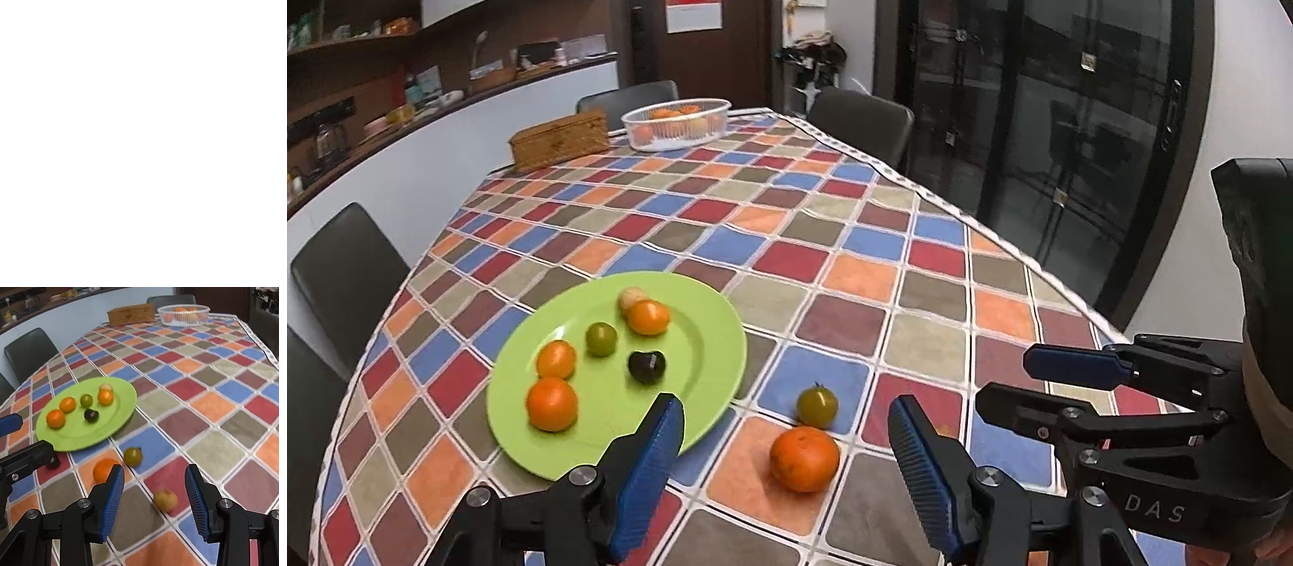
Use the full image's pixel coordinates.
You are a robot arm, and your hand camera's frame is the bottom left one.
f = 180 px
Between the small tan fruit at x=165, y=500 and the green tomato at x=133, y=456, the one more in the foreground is the small tan fruit.
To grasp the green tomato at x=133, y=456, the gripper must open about 2.7 cm.
